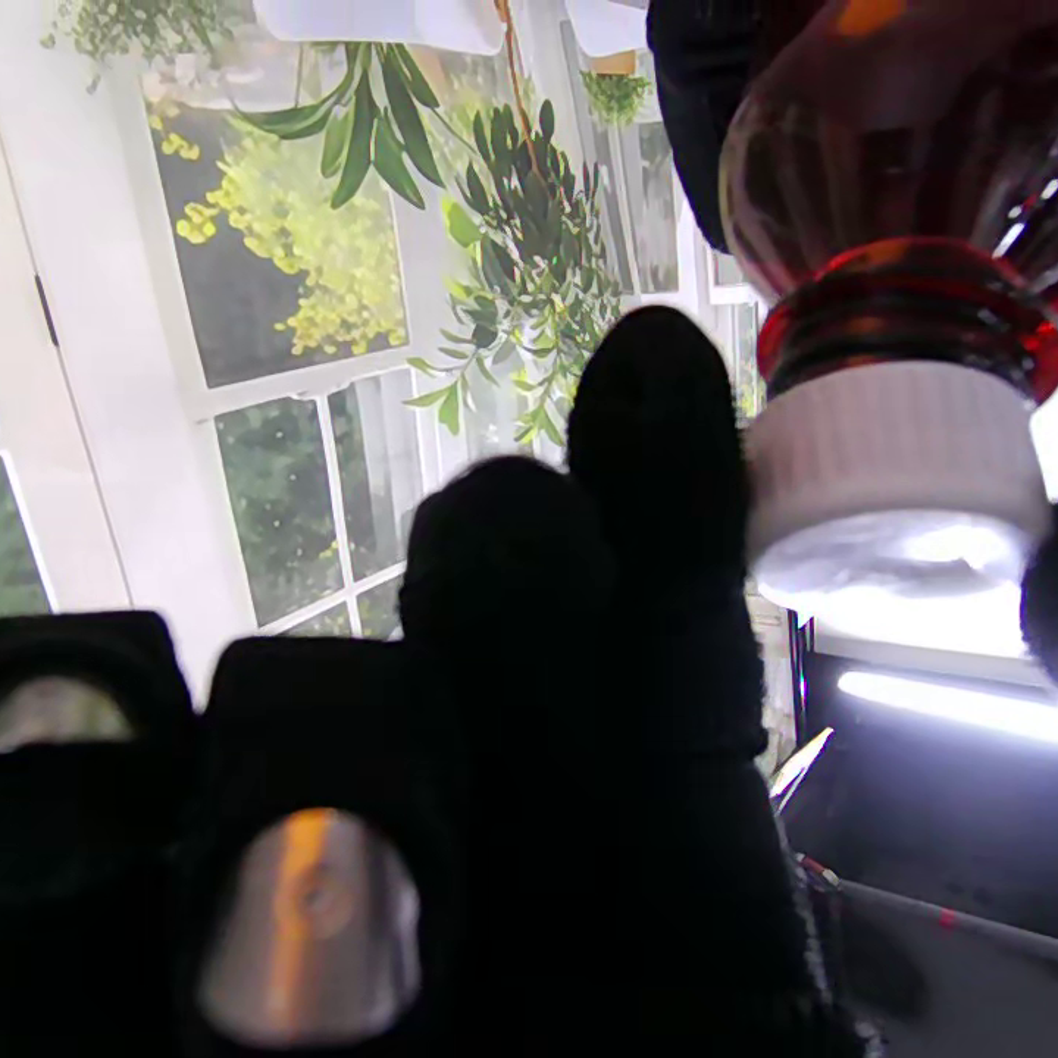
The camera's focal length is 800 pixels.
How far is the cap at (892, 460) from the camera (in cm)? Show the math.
Physical size ~ 3.2 cm
Endpoints: (883, 363), (905, 598)
Size in the image = sqrt((905 - 883)**2 + (598 - 363)**2) = 236 px
Depth = focal length * physical size / size in the image = 800 * 3.2 / 236 = 10.8 cm
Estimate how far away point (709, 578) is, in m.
0.100
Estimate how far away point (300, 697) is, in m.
0.078
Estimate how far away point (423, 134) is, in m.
0.655
